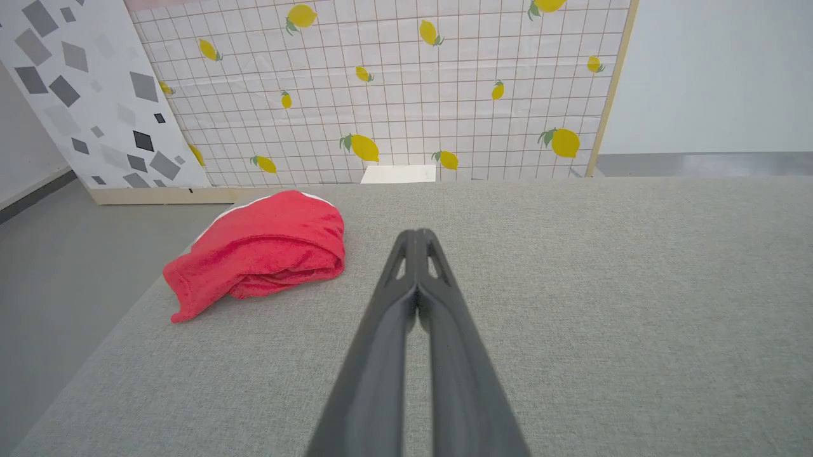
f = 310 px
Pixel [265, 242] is 51 mm above the table.
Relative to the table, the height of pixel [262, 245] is 49 mm.
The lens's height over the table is 224 mm.
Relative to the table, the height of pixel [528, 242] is 0 mm.
